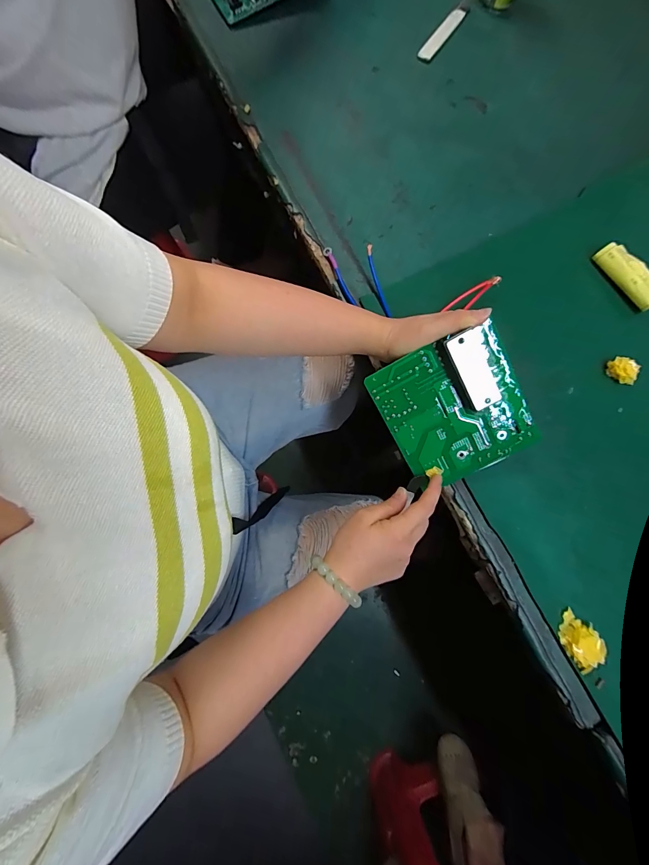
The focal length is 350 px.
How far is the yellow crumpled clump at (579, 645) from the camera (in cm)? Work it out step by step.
Opposite edges: (561, 613), (599, 667)
Physical size ~ 7.0 cm
Size in the image = sqrt((599 - 561)**2 + (667 - 613)**2) = 66 px
Depth = focal length * physical size / size in the image = 350 * 7.0 / 66 = 37.1 cm
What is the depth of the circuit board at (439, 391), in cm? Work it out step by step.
Opposite edges: (390, 433), (515, 377)
Physical size ~ 14.6 cm
Size in the image = sqrt((515 - 390)**2 + (433 - 377)**2) = 137 px
Depth = focal length * physical size / size in the image = 350 * 14.6 / 137 = 37.3 cm
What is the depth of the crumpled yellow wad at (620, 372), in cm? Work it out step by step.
Opposite edges: (604, 370), (640, 370)
Physical size ~ 4.5 cm
Size in the image = 640 - 604 = 36 px
Depth = focal length * physical size / size in the image = 350 * 4.5 / 36 = 43.8 cm
